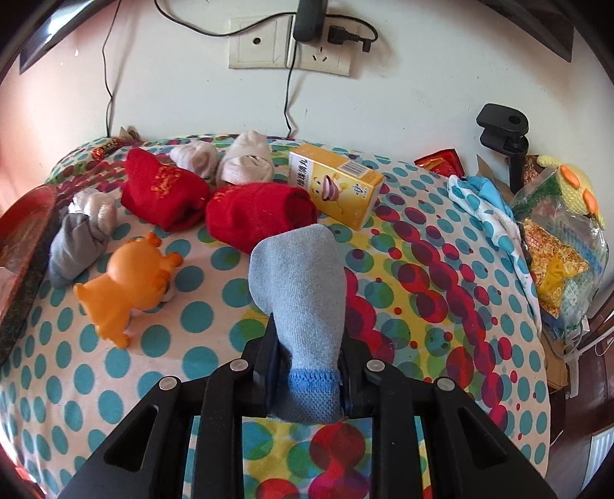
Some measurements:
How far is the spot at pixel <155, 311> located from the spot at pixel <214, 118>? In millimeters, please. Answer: Around 309 mm.
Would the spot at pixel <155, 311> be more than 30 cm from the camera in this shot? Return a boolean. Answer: false
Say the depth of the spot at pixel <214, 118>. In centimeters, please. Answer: It's roughly 30.4 cm from the lens.
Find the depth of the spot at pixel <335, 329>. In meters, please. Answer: The spot at pixel <335, 329> sits about 0.085 m away.
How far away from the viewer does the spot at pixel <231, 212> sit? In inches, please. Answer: 6.0 in or so.
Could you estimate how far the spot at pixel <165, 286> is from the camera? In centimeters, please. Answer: The depth is 13.9 cm.
